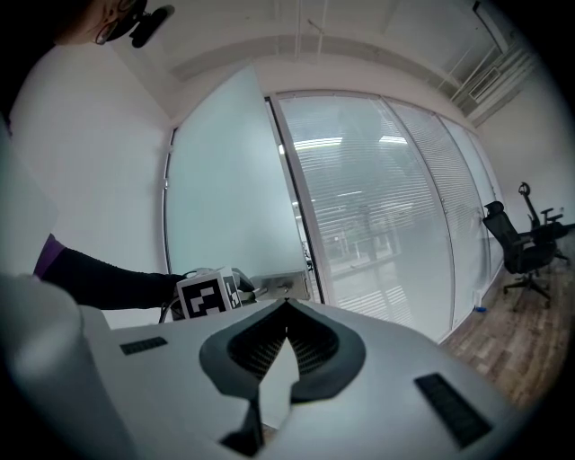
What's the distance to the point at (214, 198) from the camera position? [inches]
approx. 29.4 in
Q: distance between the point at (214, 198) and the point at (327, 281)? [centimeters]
approx. 79.5 cm
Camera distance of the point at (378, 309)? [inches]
approx. 25.8 in
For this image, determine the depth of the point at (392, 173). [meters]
approx. 0.752 m
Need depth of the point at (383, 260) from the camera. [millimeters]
approx. 691 mm
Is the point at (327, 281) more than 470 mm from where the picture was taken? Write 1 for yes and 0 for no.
1
